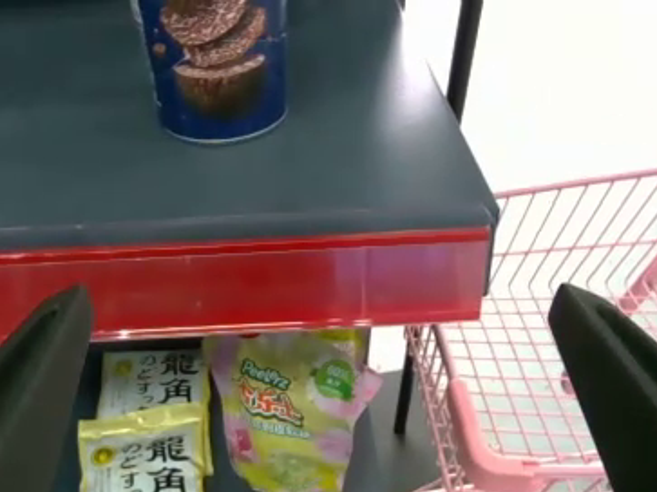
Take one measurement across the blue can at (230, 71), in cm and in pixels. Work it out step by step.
Real size ≈ 5.9 cm
Endpoints: (152, 71), (285, 71)
Size in pixels = 285 − 152 = 133 px
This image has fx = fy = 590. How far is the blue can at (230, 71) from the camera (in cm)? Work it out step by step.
Distance = focal length × real size ÷ size in pixels = 590 × 5.9 ÷ 133 = 26.2 cm
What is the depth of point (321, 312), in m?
0.25
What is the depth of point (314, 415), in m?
0.52
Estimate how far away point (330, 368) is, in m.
0.51
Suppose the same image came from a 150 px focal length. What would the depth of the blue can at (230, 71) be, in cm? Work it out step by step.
Distance = focal length × real size ÷ size in pixels = 150 × 5.9 ÷ 133 = 6.7 cm
